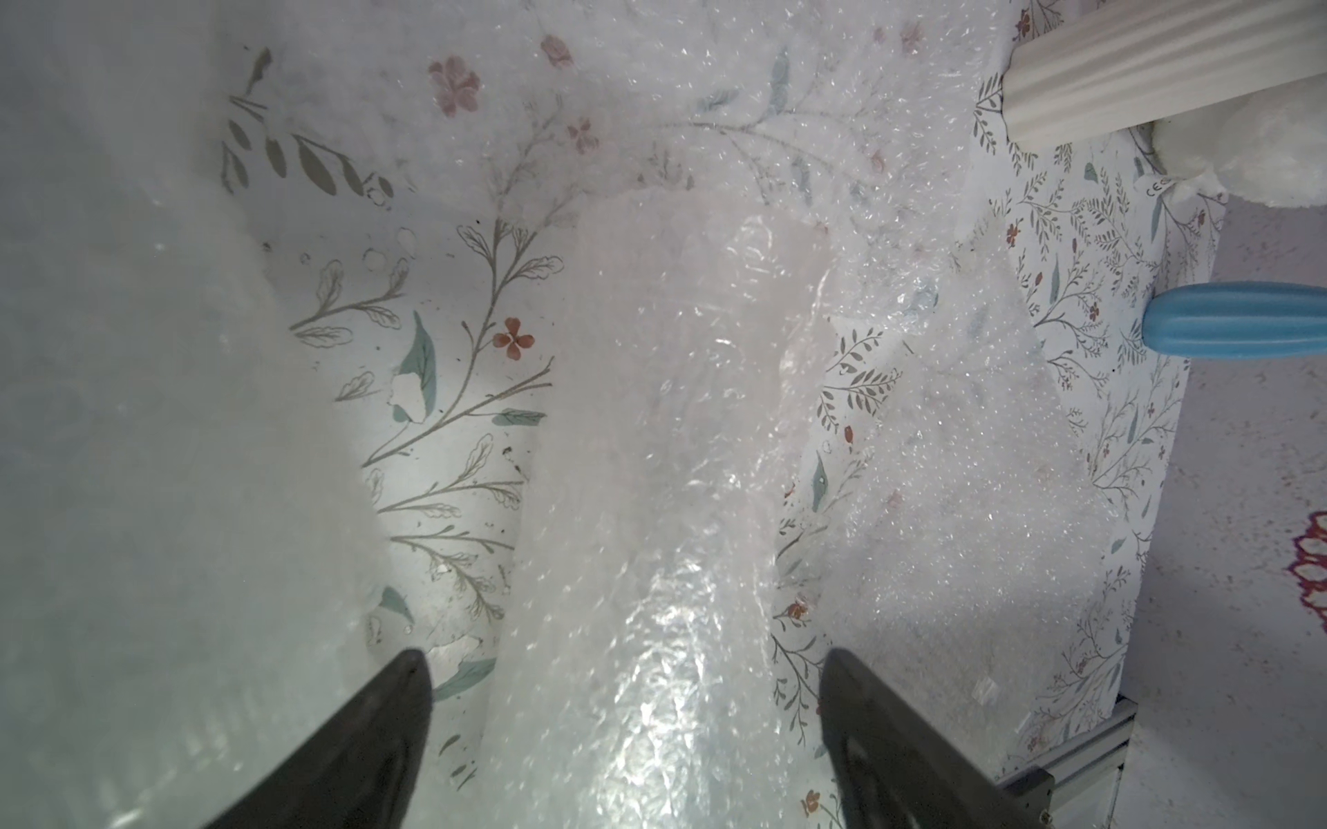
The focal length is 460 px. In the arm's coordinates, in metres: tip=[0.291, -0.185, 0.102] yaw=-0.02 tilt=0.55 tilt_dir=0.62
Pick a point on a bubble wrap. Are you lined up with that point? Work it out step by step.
Bubble wrap: pixel (629, 735)
Where the gripper would land: (523, 516)
Error right in the image ≈ 0.011 m
Error up in the image ≈ -0.036 m
Image right, in the arm's axes = (cos(yaw), sin(yaw)) = (cos(-0.02), sin(-0.02)) = (1.000, -0.020)
Image up, in the arm's axes = (-sin(yaw), cos(yaw)) = (0.020, 1.000)
Move = error right × image right + error up × image up = 0.011 × (1.000, -0.020) + (-0.036) × (0.020, 1.000) = (0.010, -0.036) m
Target = tip + move = (0.291, -0.185) + (0.010, -0.036) = (0.301, -0.221) m
Distance to move = √(0.010² + (-0.036)²) = 0.037 m
Lined up (within 0.02 m)? 0.037 ≥ 0.02, so no
